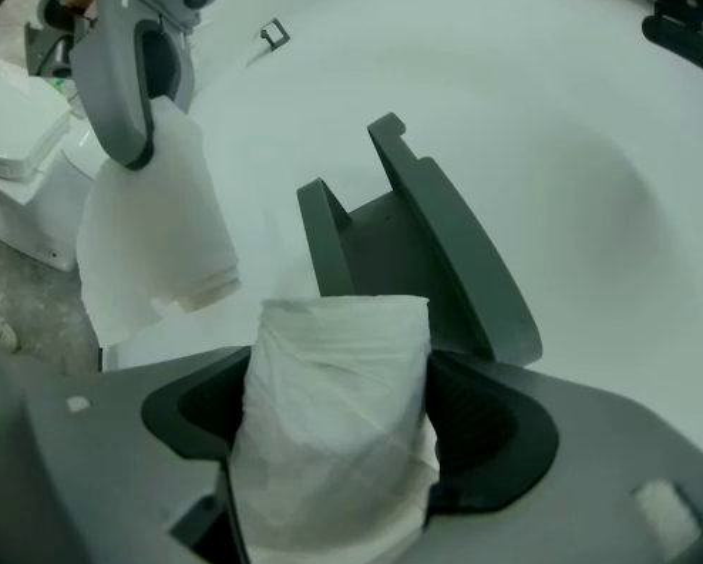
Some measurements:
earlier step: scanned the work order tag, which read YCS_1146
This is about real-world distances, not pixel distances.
Quick check: how far is pixel (278, 346) from pixel (500, 210)?
The real-world distance between pixel (278, 346) and pixel (500, 210) is approximately 8.1in.

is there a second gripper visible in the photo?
yes, at the upper left

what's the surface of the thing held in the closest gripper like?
wrinkled and creased

I'm trying to figure out if pixel (500, 210) or the toilet paper roll at (339, 341) is closer to the camera. Which?
Out of pixel (500, 210) and the toilet paper roll at (339, 341), closest to the camera is the toilet paper roll at (339, 341).

Can you estimate how far pixel (318, 126) is from the toilet paper roll at (339, 341)?
Pixel (318, 126) lies at a distance from the toilet paper roll at (339, 341) of about 13.6in.

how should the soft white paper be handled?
grip it gently so it doesn't tear

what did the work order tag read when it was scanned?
YCS_1146

Compute the norm of the vector from pixel (511, 352) to pixel (476, 305).
The Euclidean distance from pixel (511, 352) to pixel (476, 305) measures 0.9in.

